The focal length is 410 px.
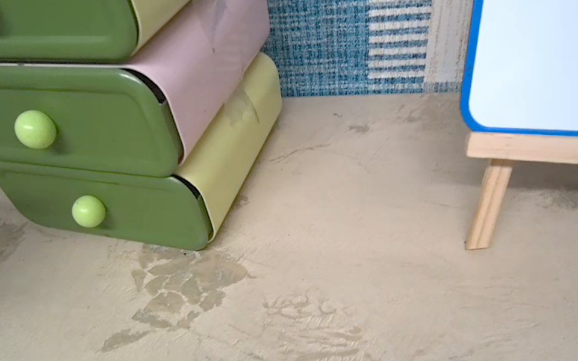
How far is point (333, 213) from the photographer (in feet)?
1.187

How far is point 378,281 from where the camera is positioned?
29.9 cm

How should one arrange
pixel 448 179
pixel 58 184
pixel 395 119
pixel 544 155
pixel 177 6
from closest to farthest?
pixel 544 155, pixel 177 6, pixel 58 184, pixel 448 179, pixel 395 119

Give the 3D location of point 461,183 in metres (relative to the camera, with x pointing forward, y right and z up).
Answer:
(0.369, 0.156, -0.005)

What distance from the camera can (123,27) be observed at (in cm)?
24.0

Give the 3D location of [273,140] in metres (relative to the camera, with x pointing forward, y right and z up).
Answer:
(0.464, -0.017, 0.038)

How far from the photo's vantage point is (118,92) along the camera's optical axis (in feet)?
0.890

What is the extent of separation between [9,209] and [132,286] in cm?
20.3

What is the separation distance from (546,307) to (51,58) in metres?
0.359

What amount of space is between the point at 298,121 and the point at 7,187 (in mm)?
298

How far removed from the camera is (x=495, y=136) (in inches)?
10.46

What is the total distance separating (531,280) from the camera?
28.2 centimetres

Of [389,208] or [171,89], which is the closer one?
[171,89]

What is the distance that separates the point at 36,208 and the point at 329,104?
32.9 cm

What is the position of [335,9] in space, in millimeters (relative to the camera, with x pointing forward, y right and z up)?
(508, 55, 182)

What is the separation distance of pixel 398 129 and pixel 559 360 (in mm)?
266

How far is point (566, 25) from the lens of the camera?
0.251m

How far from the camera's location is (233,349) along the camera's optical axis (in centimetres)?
26.9

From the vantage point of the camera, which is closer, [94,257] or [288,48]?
[94,257]

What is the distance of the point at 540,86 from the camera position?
10.26 inches

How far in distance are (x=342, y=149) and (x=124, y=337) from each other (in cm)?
26.7

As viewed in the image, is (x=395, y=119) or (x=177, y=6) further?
(x=395, y=119)

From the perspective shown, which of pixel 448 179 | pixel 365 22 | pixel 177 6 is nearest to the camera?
pixel 177 6
